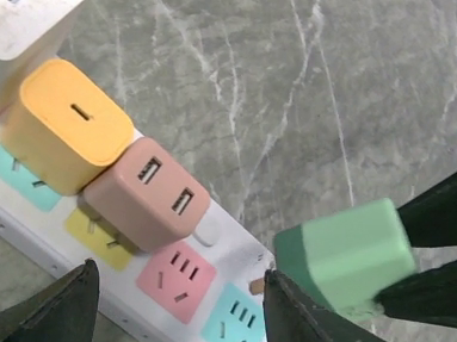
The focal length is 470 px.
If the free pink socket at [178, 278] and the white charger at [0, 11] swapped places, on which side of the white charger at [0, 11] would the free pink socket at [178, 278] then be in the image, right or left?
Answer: left
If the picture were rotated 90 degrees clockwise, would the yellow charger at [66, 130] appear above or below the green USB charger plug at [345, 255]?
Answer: above
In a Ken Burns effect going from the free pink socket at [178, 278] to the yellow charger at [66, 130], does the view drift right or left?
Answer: left
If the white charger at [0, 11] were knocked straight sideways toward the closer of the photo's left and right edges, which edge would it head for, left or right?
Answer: left
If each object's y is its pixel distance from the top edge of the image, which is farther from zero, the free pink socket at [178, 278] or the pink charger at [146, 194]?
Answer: the free pink socket
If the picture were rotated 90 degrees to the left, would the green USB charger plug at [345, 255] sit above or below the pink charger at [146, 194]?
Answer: above
